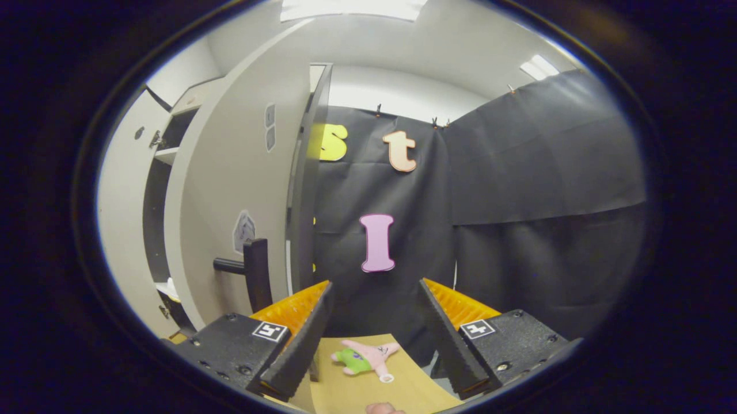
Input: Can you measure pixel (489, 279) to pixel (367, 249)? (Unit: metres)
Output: 0.600m
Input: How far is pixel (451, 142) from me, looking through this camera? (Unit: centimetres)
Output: 94.2cm
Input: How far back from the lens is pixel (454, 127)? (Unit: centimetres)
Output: 91.9cm
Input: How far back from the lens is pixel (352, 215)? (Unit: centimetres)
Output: 80.2cm
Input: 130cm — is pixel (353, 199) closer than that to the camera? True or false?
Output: true
